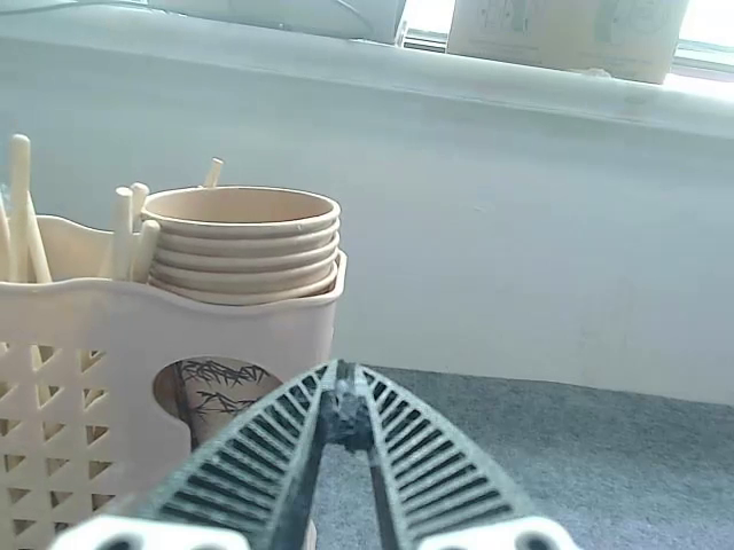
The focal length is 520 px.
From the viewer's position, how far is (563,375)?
48.7cm

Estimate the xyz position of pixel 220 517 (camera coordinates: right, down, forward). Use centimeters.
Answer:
(-2.5, 3.8, 8.1)

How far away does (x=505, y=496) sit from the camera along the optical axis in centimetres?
8.4

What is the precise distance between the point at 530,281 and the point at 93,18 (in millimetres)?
406

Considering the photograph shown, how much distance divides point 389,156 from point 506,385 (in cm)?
23.1

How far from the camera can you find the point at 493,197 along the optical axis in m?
0.439

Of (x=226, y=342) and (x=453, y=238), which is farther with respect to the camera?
(x=453, y=238)

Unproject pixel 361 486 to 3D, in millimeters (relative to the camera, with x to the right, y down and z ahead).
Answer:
(-11, 131, 323)

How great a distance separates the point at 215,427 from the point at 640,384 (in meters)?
0.426

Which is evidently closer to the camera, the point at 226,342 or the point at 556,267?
the point at 226,342

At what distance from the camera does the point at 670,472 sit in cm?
37.6

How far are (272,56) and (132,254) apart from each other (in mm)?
280

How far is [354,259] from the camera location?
459 mm

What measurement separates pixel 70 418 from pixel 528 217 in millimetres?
364

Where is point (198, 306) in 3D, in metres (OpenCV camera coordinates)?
(-0.060, 0.010, 0.172)

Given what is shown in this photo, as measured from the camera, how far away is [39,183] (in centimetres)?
44.6

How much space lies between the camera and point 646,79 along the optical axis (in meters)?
0.410

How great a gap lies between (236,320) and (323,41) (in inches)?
11.25

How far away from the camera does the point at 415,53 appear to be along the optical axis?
1.275 feet

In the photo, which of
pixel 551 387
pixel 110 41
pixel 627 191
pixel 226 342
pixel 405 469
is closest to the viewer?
pixel 405 469

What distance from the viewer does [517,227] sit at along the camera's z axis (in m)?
0.446

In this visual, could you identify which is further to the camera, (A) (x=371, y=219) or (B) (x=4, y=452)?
(A) (x=371, y=219)

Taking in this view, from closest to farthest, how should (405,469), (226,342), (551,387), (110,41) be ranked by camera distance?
1. (405,469)
2. (226,342)
3. (110,41)
4. (551,387)
